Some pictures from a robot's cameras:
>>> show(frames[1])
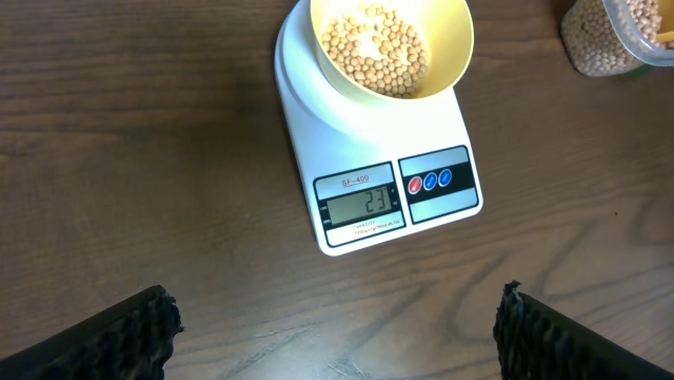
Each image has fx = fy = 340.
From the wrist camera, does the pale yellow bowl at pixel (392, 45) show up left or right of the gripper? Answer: right
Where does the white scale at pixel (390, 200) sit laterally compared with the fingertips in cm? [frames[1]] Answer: right by 4.1
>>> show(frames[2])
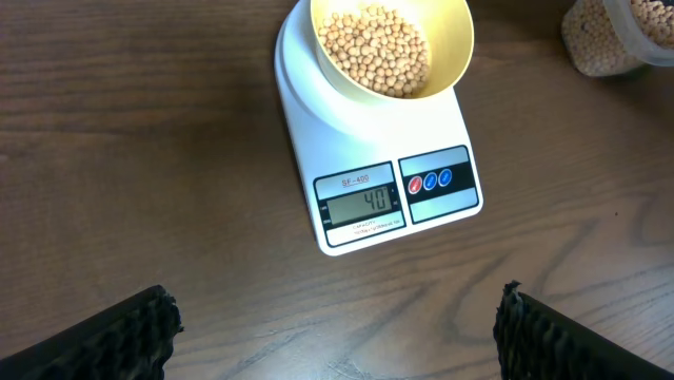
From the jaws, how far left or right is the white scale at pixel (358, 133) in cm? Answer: right by 1.5
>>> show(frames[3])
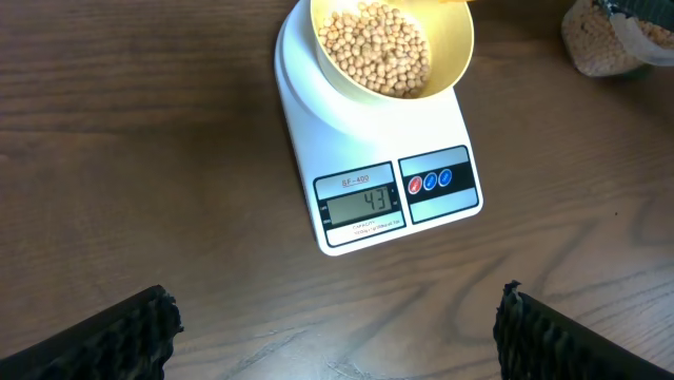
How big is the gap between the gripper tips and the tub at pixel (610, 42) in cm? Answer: 38.3
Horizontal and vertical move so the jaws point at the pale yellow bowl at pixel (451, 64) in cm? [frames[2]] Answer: right by 8.3, then up by 4.4
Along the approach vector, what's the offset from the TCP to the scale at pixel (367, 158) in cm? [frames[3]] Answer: 18.7
